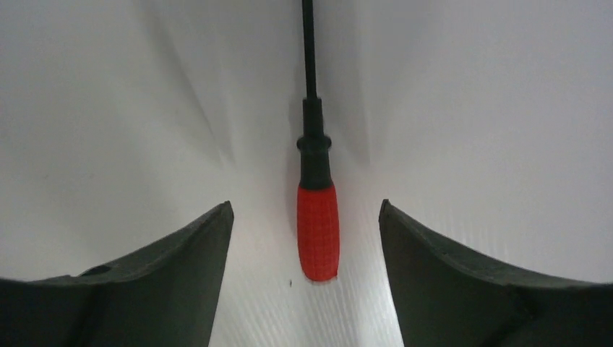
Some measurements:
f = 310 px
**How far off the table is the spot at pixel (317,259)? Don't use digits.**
two centimetres

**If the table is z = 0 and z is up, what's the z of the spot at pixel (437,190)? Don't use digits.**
zero centimetres

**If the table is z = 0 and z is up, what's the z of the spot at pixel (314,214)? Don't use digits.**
two centimetres

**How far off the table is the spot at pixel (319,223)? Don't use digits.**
two centimetres

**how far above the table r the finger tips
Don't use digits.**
two centimetres

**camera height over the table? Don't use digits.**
fifteen centimetres

